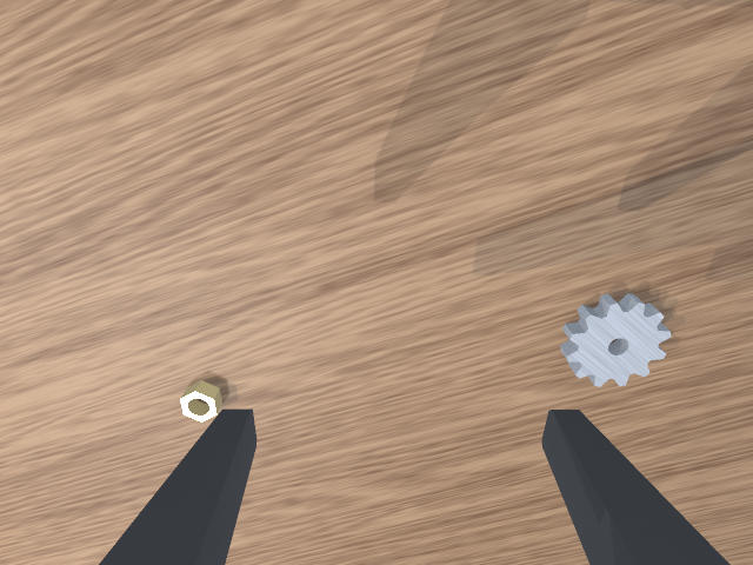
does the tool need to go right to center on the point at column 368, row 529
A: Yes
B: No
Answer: B
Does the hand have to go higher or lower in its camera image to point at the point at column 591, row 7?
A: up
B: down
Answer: A
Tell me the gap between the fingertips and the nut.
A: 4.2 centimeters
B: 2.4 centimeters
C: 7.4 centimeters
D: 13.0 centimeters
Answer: D
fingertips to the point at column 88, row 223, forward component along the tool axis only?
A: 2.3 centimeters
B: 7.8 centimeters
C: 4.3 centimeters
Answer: B
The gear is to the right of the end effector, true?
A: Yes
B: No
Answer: A
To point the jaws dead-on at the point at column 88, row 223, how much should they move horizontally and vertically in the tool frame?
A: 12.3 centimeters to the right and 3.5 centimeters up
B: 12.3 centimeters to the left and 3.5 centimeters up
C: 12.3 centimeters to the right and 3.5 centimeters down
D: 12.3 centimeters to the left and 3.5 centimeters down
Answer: B
